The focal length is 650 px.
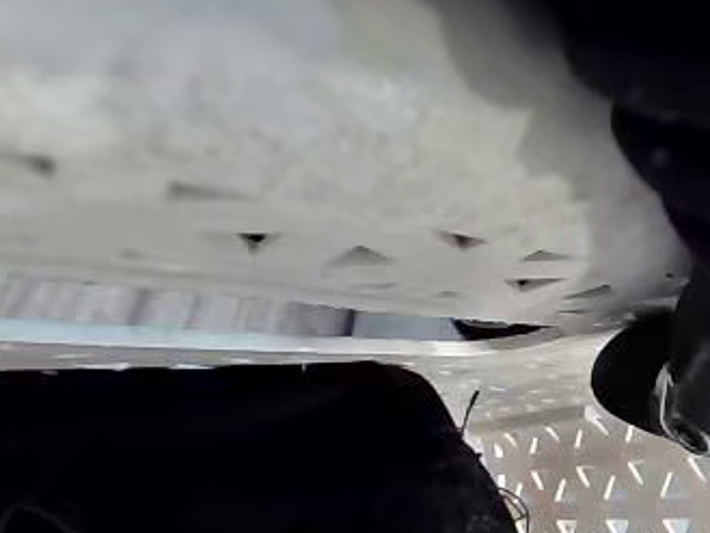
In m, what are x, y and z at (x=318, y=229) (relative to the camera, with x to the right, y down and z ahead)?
(-0.004, -0.004, 0.072)

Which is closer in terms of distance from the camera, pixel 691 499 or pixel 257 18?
pixel 257 18

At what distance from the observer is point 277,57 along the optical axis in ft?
0.170

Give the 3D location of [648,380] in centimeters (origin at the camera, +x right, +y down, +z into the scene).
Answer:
(5.1, 2.0, 10.5)

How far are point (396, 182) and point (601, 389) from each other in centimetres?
7.7

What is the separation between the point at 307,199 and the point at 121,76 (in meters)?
0.020

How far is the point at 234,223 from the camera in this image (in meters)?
0.070

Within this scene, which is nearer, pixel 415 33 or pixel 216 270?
pixel 415 33

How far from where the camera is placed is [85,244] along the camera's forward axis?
0.232 ft

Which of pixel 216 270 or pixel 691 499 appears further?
pixel 691 499

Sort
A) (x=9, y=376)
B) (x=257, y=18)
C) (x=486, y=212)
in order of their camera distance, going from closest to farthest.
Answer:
1. (x=257, y=18)
2. (x=486, y=212)
3. (x=9, y=376)

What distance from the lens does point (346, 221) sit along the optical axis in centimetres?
7.0

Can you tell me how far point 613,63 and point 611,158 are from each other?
0.052 feet

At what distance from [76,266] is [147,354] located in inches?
1.39

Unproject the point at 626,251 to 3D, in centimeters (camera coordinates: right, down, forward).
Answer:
(3.7, -0.2, 8.4)

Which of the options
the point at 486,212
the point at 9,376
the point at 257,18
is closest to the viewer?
the point at 257,18

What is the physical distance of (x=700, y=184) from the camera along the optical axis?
0.057 m

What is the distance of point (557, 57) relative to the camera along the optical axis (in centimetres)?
5.9

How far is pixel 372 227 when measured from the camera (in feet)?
0.235

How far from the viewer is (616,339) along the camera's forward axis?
11.4 cm

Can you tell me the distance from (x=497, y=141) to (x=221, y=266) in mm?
35

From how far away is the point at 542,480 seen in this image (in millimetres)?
201
